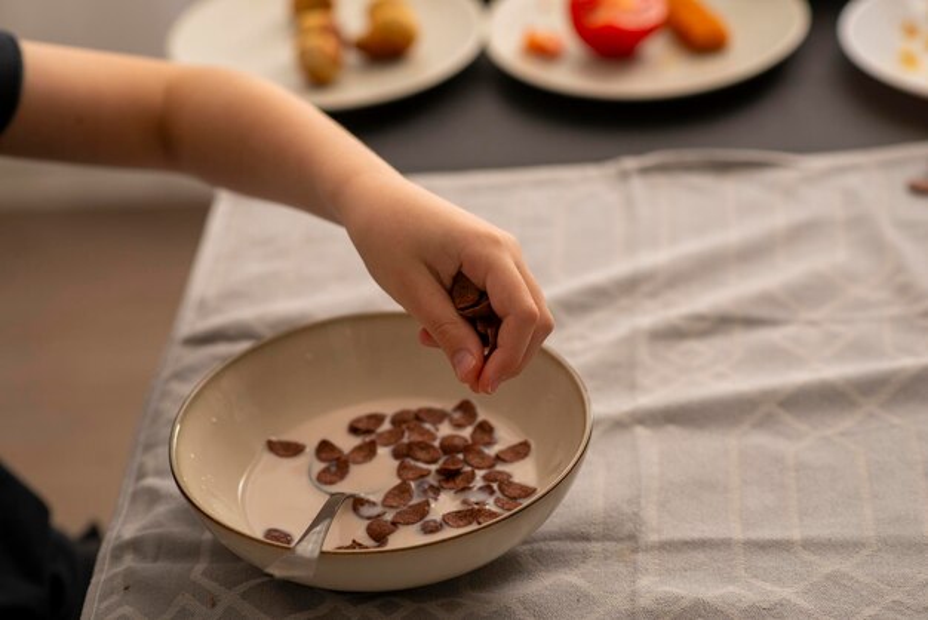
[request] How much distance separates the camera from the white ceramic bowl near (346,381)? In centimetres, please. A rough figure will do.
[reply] 103 centimetres.
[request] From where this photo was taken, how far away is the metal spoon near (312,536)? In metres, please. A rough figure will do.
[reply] 0.89 metres.
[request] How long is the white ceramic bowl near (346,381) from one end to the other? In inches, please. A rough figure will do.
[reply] 8 inches.
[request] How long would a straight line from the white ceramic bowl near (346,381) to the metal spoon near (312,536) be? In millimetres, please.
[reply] 151 millimetres.
